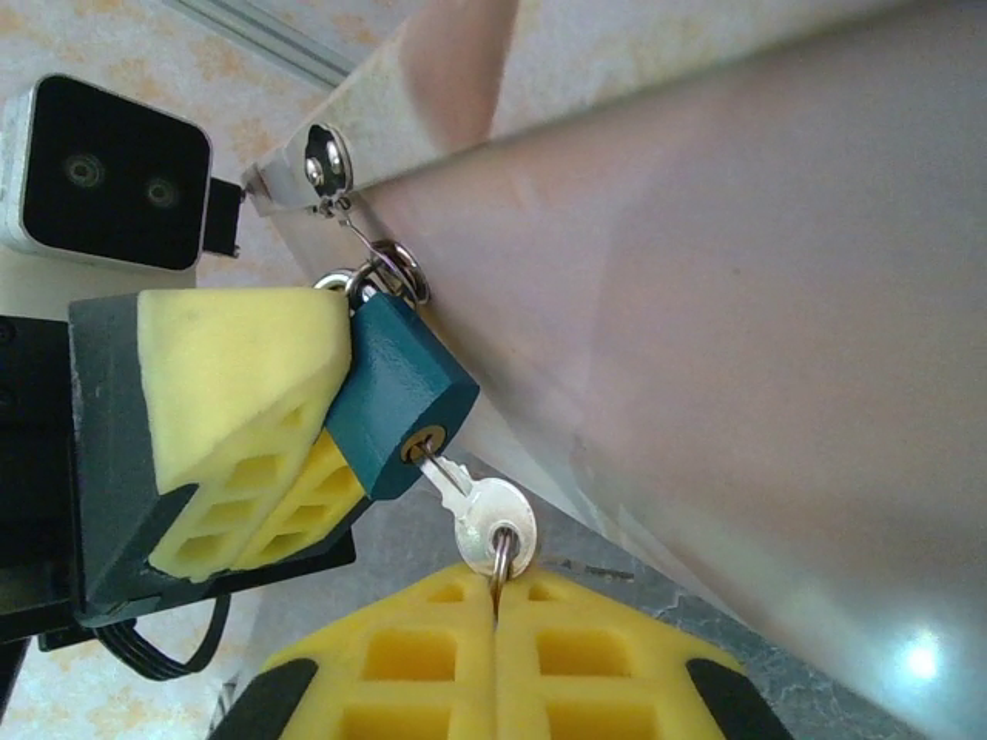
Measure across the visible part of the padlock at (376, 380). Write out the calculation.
Actual size ≈ 2.4 cm
Edge pixels: (326, 425), (432, 333)
Size in pixels = √((432 - 326)² + (425 - 333)²) = 140 px
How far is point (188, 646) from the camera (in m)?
0.66
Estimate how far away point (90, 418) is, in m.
0.11
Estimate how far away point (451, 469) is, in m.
0.09
